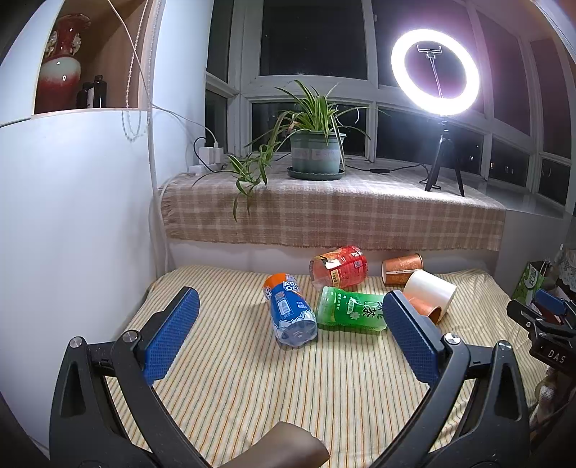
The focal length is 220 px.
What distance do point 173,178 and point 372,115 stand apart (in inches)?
38.86

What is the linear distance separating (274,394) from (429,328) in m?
0.246

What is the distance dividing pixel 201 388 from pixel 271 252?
327 millimetres

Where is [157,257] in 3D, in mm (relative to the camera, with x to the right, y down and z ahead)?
(-328, 71, 483)

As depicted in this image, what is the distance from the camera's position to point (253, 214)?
0.461 metres

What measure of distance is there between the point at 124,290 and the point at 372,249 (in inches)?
21.53

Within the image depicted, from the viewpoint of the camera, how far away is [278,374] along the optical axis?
0.851 ft

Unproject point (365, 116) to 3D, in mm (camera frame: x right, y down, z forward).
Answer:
(402, -594, 1011)

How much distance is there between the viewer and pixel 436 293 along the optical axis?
0.316 metres

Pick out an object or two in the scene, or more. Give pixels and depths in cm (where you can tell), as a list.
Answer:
- white cup (430, 290): 32.7 cm
- white wall (72, 216)
- blue cup (289, 309): 30.1 cm

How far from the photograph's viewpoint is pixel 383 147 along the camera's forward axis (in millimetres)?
1060

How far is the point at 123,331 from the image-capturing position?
0.333m

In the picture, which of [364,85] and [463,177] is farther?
[463,177]

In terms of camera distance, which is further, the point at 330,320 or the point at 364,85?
the point at 364,85

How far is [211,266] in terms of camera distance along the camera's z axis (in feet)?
1.698

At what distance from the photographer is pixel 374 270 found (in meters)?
0.480

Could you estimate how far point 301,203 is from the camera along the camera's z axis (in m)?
0.444
